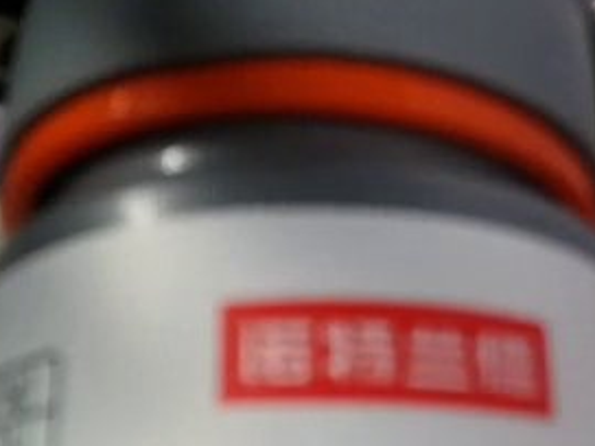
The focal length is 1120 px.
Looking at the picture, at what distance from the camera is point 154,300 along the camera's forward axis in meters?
0.063

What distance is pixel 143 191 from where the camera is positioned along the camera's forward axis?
0.221ft

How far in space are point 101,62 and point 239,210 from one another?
0.017m

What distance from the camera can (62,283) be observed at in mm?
67

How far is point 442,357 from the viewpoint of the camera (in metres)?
0.062

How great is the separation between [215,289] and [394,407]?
1.2cm

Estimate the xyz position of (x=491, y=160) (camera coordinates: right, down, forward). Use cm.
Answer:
(1.3, -0.4, 7.3)

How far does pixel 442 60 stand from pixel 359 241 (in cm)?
1.5

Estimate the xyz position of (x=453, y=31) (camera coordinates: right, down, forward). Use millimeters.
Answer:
(10, -13, 73)

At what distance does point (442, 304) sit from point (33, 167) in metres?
0.032

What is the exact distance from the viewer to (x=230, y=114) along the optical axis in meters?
0.071

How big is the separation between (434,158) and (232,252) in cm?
1.5

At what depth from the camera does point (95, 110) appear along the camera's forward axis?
74mm

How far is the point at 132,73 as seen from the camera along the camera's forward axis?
73 mm

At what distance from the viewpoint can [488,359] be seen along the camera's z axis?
0.063m

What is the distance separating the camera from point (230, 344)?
6.1 centimetres

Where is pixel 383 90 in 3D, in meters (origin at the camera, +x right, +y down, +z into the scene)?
(0.005, -0.008, 0.070)
